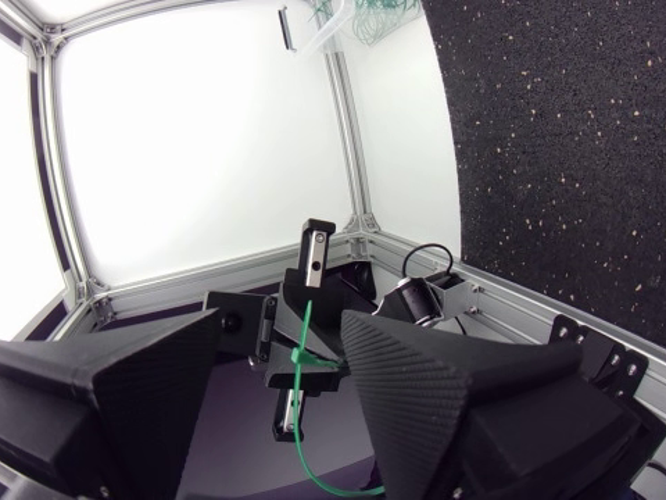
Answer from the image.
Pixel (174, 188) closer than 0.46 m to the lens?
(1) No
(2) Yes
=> (1)
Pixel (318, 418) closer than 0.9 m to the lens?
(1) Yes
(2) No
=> (2)
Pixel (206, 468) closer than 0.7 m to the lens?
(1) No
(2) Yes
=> (1)
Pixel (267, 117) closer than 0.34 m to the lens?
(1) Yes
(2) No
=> (2)
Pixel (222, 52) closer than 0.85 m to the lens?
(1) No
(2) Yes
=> (2)
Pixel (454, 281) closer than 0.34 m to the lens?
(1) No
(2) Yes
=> (1)
